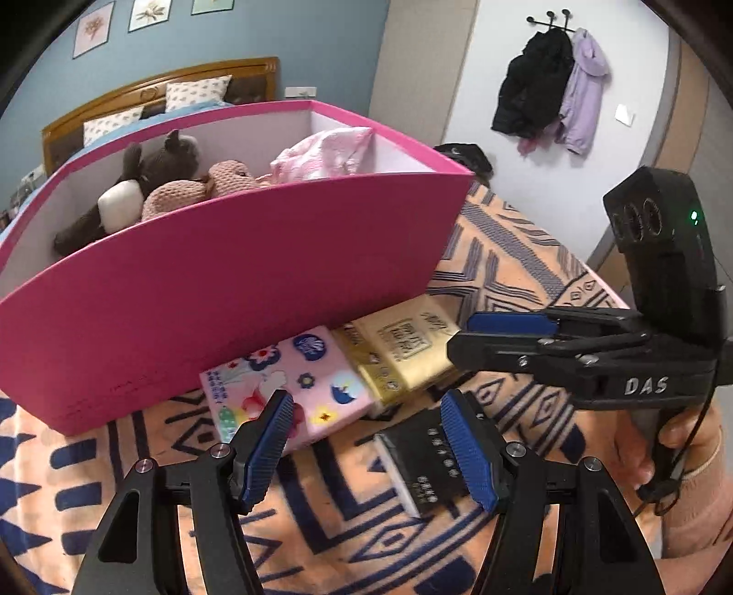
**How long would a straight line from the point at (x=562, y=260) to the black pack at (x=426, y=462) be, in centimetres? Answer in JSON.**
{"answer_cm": 34.4}

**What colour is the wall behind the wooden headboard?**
Greyish blue

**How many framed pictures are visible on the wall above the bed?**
There are three framed pictures.

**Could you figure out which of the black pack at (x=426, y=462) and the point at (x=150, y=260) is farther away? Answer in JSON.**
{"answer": "black pack at (x=426, y=462)"}

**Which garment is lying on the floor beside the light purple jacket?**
None; the jackets hang on wall hooks

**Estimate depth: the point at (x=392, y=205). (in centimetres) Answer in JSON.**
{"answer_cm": 12.1}

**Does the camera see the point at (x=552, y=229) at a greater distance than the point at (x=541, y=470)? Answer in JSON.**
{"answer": true}

